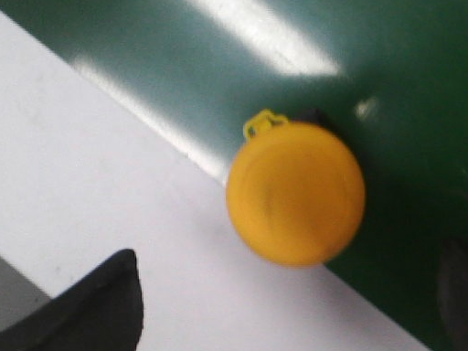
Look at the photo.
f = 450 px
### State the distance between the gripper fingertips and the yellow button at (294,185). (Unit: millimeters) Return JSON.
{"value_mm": 25}

